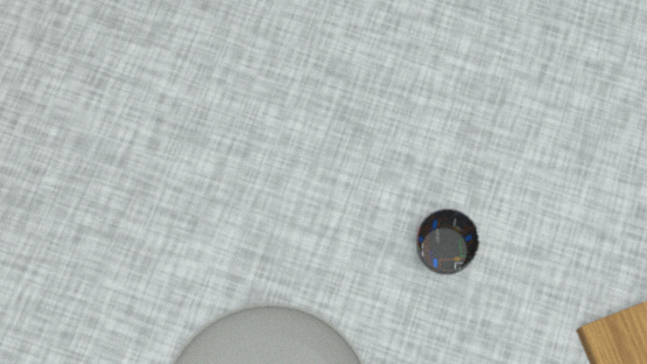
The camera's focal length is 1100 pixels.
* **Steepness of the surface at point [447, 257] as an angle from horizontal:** 0°
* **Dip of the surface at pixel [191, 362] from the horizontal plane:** 30°
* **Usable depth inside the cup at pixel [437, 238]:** 4.6 cm
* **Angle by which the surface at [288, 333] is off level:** 21°
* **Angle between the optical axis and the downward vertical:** 15°
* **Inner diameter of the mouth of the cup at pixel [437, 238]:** 5.4 cm
